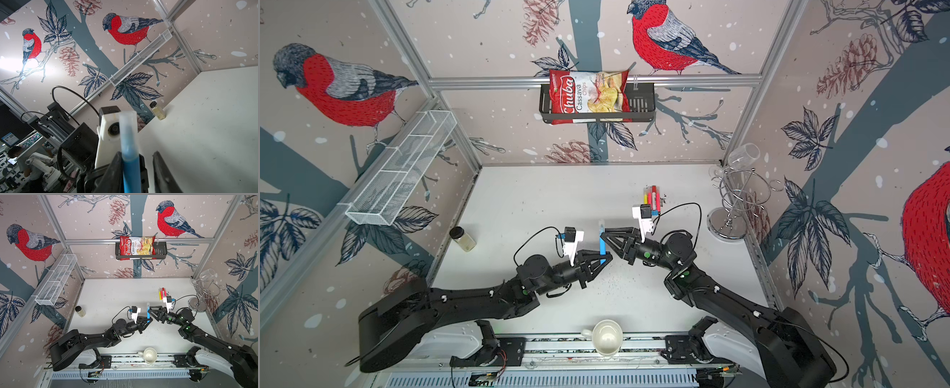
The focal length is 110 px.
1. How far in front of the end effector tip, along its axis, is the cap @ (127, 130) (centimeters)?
0.7 cm
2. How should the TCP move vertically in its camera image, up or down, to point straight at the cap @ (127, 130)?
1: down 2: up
2
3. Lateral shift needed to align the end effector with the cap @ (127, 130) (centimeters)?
Left by 0.8 cm
